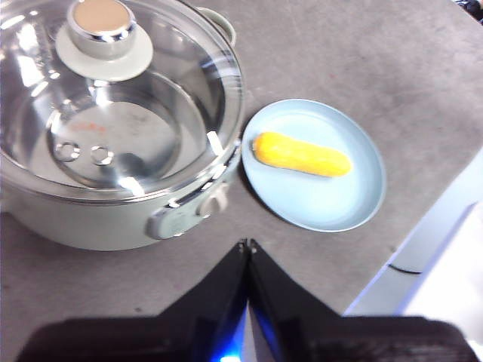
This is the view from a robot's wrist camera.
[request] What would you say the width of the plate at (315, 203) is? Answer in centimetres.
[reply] 20.2 cm
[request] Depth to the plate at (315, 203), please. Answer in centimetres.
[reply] 44.8 cm
